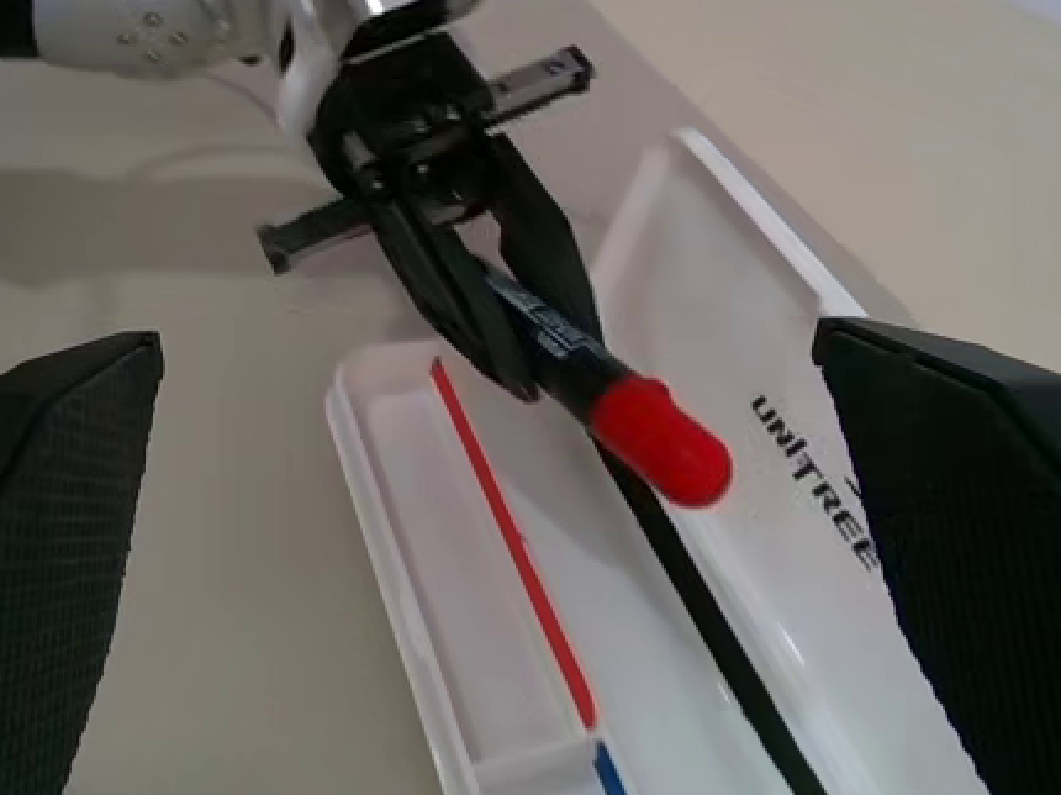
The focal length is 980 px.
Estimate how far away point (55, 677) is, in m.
0.072
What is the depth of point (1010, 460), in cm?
7.1
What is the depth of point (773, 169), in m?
0.500
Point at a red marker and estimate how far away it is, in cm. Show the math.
Pixel: (625, 411)
Edge pixels: (510, 315), (725, 490)
Size in pixels = sqrt((725 - 510)^2 + (490 - 315)^2) = 277 px
True size: about 7.3 cm
Depth = focal length * true size / size in pixels = 980 * 7.3 / 277 = 25.8 cm
